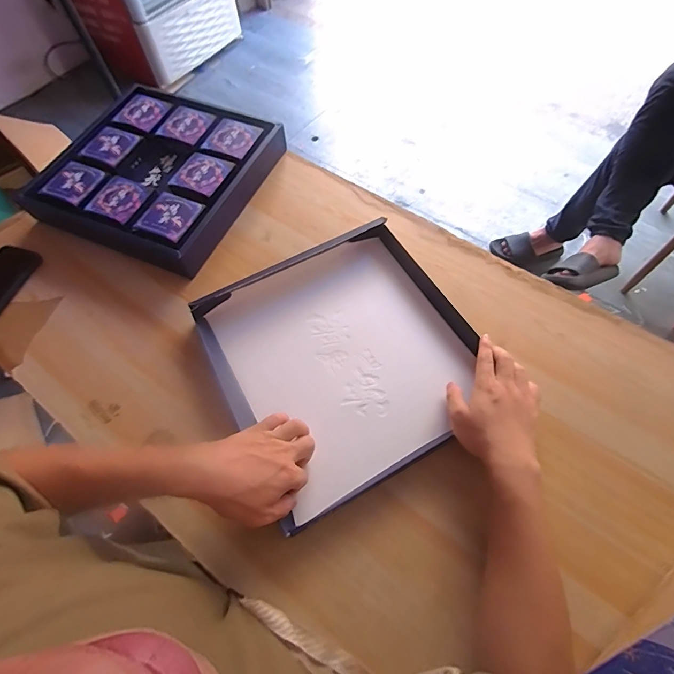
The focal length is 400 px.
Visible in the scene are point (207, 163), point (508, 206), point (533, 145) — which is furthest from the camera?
point (533, 145)

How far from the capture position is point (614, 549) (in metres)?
0.458

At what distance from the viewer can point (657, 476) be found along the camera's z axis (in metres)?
0.494

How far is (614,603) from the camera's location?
1.419ft

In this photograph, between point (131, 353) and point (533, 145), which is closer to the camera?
point (131, 353)

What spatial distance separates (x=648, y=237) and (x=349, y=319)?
185.3 centimetres

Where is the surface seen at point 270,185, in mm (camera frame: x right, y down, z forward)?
(-125, -287, 759)

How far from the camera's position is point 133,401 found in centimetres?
56.6

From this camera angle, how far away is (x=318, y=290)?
2.109ft

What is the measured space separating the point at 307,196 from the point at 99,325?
1.353 ft

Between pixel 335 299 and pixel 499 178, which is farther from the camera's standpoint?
pixel 499 178

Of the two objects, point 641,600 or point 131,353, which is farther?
point 131,353

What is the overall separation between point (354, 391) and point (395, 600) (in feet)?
0.822

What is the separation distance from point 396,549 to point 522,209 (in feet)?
5.995

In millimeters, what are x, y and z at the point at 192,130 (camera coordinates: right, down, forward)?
(-274, -392, 763)

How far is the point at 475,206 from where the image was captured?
1.883 metres

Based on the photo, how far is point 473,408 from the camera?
47.9 cm

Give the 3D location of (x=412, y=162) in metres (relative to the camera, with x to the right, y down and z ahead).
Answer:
(0.388, -0.897, 2.066)

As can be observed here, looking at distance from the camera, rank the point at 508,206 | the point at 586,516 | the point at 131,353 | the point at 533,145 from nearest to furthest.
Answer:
the point at 586,516, the point at 131,353, the point at 508,206, the point at 533,145

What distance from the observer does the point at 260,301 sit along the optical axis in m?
0.639

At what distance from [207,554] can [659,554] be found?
52.3 cm

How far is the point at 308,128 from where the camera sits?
2115mm

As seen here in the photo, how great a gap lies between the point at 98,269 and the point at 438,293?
1.876ft
